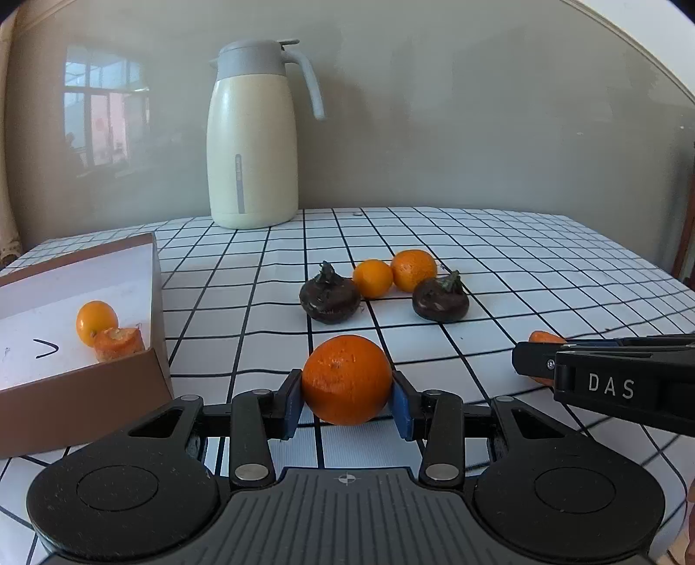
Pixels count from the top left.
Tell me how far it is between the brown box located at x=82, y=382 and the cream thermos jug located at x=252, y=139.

0.358 m.

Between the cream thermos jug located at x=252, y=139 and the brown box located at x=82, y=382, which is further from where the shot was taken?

The cream thermos jug.

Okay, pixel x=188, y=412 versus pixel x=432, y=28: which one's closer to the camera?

Pixel x=188, y=412.

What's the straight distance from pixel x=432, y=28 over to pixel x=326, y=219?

0.409 m.

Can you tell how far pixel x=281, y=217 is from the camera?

0.438 m.

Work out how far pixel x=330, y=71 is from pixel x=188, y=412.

0.540 m.

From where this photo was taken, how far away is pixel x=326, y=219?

0.472 m.

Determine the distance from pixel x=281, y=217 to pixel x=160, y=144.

0.277 m.

